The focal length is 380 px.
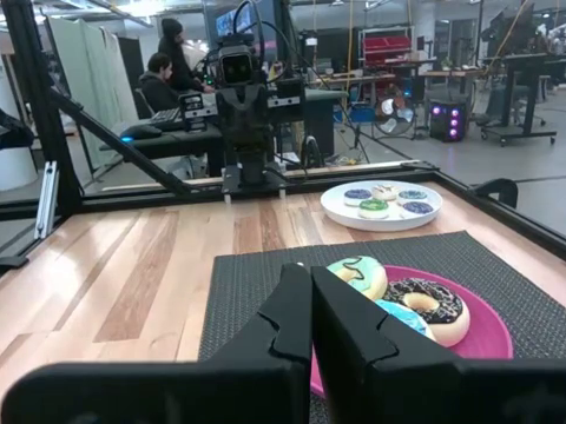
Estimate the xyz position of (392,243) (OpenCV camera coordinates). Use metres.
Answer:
(0.149, 0.043, 0.532)

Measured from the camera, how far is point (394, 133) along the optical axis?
3.95 m

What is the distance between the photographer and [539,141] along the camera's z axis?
3759mm

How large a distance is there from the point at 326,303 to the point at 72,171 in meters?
0.76

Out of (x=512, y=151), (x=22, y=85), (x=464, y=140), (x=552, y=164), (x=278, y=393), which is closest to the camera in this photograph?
(x=278, y=393)

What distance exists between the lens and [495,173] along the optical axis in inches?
118.94

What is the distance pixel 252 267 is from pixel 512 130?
410.1 cm

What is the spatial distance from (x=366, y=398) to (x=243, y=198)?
0.70 m

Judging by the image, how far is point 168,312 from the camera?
0.41 metres

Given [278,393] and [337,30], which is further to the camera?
[337,30]

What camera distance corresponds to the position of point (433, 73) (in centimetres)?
370.2

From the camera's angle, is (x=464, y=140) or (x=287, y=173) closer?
(x=287, y=173)

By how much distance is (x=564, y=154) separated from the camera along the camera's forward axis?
132.01 inches

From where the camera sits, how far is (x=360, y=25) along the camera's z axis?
3487mm

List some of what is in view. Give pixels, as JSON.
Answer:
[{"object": "donuts", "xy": [401, 298]}]

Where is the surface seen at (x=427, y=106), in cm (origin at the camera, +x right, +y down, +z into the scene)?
(143.7, -105.0, 386.9)

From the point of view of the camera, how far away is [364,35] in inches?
139.13

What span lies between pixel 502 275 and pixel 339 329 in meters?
0.44
